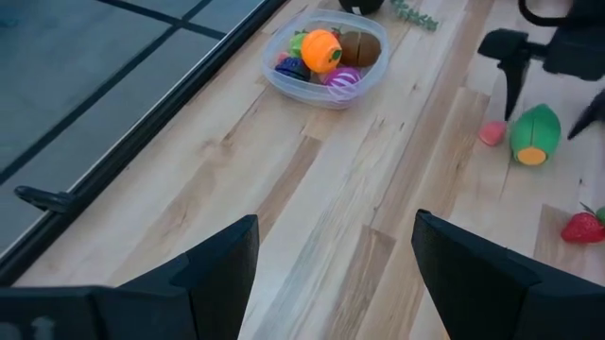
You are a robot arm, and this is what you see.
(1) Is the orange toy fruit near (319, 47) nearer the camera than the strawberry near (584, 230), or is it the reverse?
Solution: strawberry
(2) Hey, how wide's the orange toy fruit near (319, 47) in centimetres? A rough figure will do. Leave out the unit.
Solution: 5
